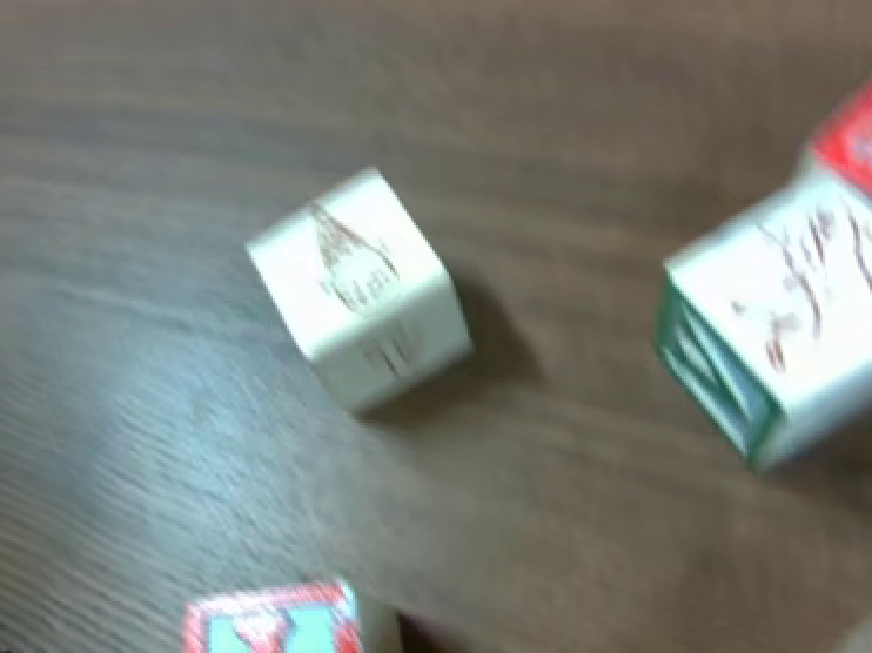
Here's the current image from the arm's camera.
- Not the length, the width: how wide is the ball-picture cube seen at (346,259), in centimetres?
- 3cm
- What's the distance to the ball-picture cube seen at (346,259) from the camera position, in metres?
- 0.14m
